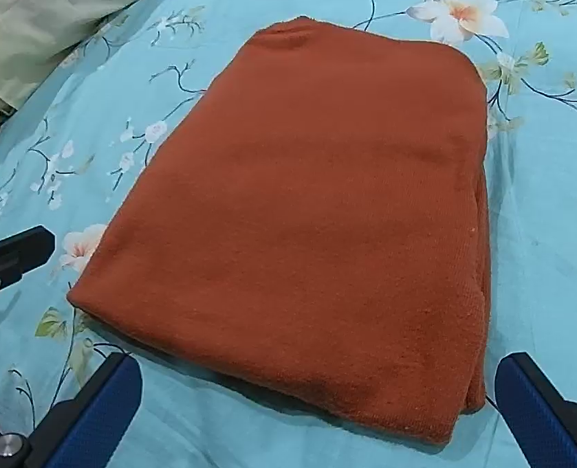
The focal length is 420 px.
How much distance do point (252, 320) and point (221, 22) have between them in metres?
0.408

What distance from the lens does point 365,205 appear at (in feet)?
0.740

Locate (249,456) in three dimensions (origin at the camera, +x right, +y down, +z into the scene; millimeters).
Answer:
(-20, 108, 185)

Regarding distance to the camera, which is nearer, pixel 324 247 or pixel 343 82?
pixel 324 247

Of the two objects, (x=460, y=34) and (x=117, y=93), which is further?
(x=117, y=93)

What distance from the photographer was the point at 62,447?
7.1cm

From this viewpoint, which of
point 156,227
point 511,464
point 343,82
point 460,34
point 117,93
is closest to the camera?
point 511,464

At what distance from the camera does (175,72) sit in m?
0.435

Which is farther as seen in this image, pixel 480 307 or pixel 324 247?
pixel 324 247

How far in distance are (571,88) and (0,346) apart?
50.2cm

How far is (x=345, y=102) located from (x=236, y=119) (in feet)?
0.256

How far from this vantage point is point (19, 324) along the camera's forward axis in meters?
0.268

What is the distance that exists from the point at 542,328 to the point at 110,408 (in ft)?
0.631

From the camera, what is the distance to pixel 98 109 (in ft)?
1.418

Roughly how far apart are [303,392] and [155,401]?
0.293 feet

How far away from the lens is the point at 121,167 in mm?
353

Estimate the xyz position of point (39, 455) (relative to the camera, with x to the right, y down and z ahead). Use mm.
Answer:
(-51, 44, 66)

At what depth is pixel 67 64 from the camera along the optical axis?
529 millimetres

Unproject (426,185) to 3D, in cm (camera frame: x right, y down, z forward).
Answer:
(7.7, -2.8, 22.7)

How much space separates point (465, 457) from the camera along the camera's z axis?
0.512ft

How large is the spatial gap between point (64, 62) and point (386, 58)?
0.487 metres

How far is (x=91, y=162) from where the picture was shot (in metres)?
0.371

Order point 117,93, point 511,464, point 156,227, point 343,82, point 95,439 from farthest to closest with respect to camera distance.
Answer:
point 117,93, point 343,82, point 156,227, point 511,464, point 95,439
